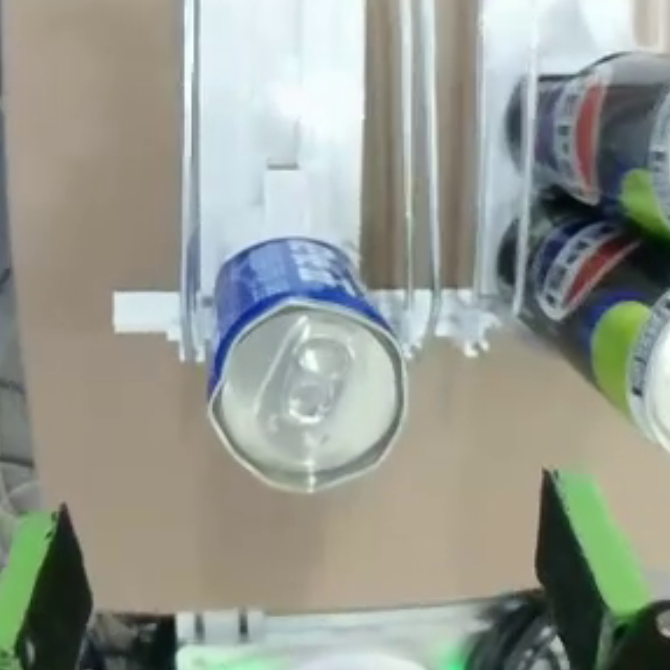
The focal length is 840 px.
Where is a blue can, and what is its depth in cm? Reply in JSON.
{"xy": [309, 365], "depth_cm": 20.9}
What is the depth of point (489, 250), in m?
0.346
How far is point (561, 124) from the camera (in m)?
0.268
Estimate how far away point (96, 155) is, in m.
0.334
